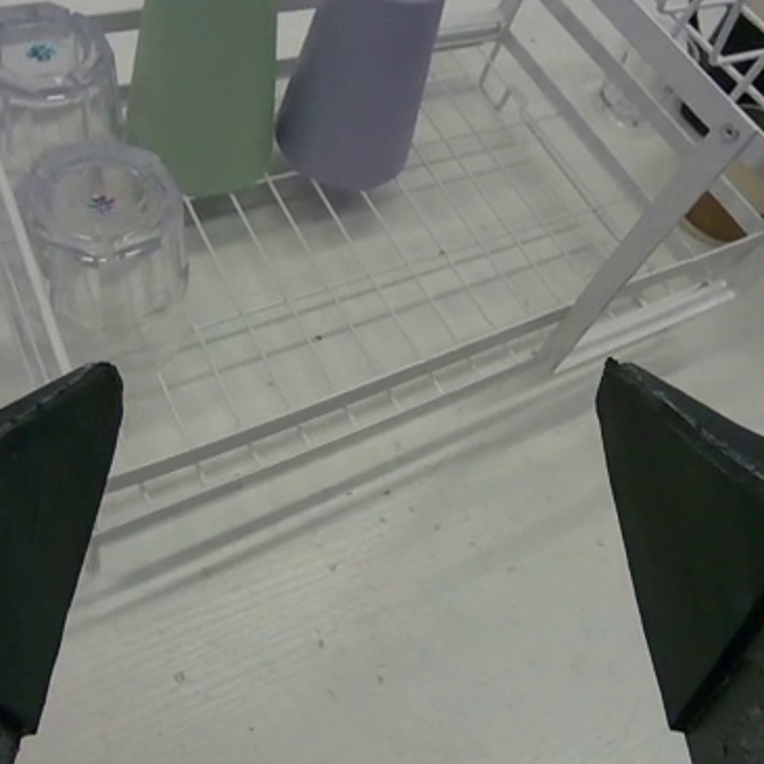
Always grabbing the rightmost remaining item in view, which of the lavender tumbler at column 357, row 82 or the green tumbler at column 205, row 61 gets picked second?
the green tumbler
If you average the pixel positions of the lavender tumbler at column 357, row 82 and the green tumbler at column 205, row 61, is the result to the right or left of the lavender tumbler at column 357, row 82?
left
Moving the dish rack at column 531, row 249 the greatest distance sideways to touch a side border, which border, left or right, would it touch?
left
